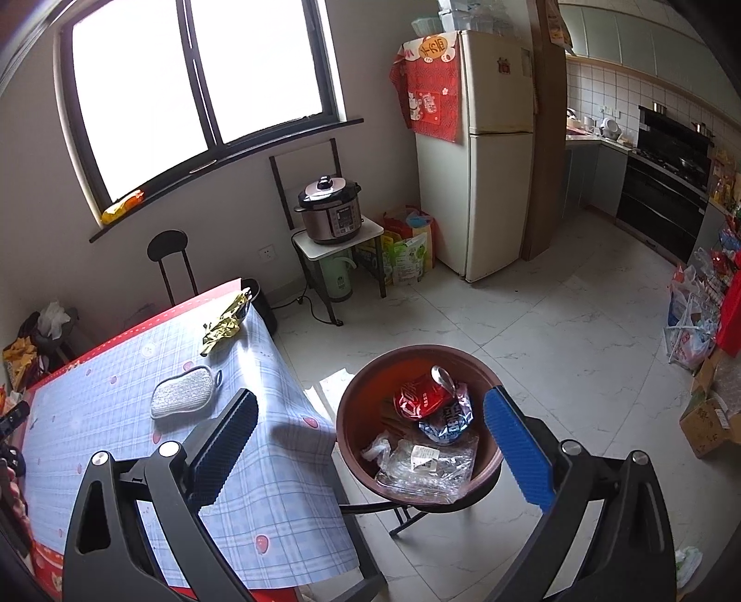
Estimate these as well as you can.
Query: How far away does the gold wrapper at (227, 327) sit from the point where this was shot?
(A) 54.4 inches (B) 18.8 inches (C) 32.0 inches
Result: (B) 18.8 inches
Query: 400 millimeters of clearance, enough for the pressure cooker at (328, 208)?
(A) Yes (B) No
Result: (A) Yes
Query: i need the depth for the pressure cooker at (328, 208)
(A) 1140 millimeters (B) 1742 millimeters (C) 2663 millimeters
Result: (A) 1140 millimeters
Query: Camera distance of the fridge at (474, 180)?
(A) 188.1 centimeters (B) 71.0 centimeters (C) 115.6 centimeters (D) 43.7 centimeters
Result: (C) 115.6 centimeters
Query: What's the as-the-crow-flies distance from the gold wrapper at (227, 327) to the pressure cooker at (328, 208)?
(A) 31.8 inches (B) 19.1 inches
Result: (A) 31.8 inches
